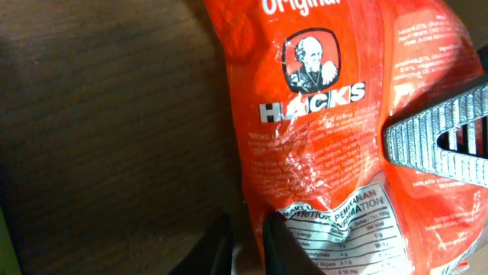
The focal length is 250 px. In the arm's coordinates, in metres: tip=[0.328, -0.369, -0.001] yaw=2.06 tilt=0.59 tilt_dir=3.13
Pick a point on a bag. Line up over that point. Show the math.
Bag: pixel (334, 61)
Spot straight below the gripper: (243, 225)
Offset right in the image ≈ 0.023 m
Offset up in the image ≈ 0.058 m
Image right, in the arm's axes = (cos(yaw), sin(yaw)) = (cos(2.06), sin(2.06)) = (-0.470, 0.883)
Image up, in the arm's axes = (-sin(yaw), cos(yaw)) = (-0.883, -0.470)
Move = offset right × image right + offset up × image up = 0.023 × (-0.470, 0.883) + 0.058 × (-0.883, -0.470) = (-0.062, -0.007) m
Goal = tip + move = (0.328, -0.369) + (-0.062, -0.007) = (0.266, -0.376) m
Distance to move = √((-0.062)² + (-0.007)²) = 0.062 m
Already lined up (within 0.02 m)? 0.062 ≥ 0.02, so no
